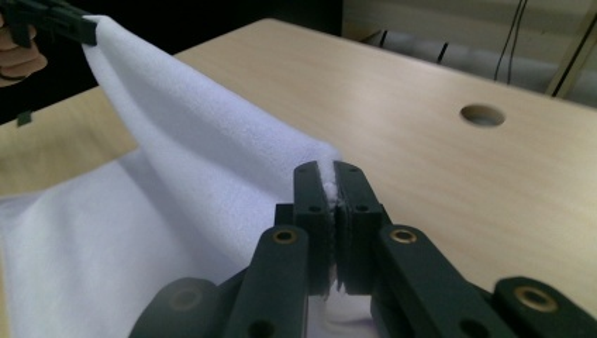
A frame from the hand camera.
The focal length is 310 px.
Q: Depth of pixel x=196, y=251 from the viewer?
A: 276 mm, roughly.
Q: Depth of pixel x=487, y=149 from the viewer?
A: 328 mm, roughly.
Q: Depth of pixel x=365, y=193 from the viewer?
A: 86 mm, roughly.
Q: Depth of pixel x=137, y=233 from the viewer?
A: 302 mm, roughly.
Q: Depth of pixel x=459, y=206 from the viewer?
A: 280 mm, roughly.
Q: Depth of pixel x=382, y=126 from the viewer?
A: 378 mm, roughly.
